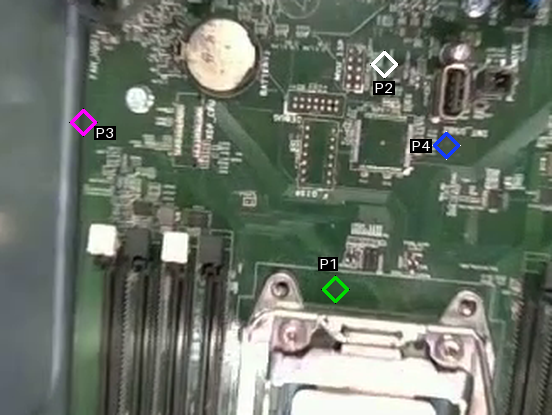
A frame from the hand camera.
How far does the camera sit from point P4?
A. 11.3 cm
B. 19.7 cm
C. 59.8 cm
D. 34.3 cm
B
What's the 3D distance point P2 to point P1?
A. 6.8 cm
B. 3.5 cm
A
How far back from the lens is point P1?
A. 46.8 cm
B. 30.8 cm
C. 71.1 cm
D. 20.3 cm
D
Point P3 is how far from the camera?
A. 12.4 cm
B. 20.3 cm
B
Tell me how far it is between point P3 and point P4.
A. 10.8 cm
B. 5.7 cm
A
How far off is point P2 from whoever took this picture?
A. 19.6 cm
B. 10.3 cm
A
